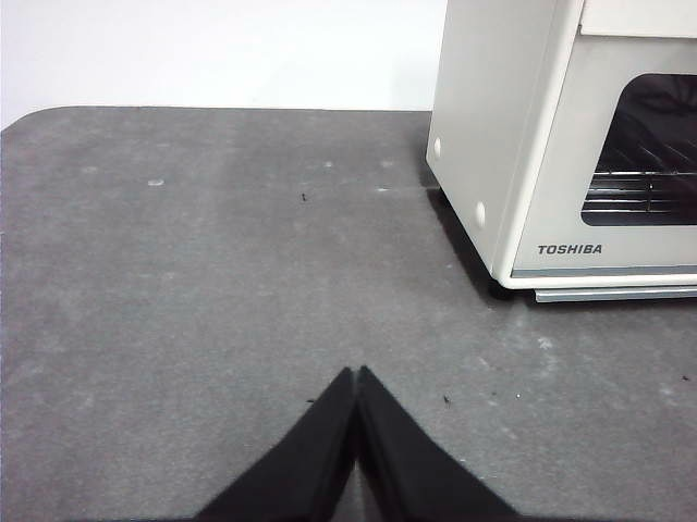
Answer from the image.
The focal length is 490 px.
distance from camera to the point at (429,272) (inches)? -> approx. 14.8 in
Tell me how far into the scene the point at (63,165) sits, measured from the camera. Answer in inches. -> approx. 20.1 in
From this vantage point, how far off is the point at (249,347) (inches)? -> approx. 11.8 in
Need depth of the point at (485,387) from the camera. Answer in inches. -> approx. 11.1 in
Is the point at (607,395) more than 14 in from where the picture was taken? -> no
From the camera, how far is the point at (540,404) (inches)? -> approx. 10.7 in
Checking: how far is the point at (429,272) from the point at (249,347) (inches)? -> approx. 5.9 in
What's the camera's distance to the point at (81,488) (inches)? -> approx. 8.6 in
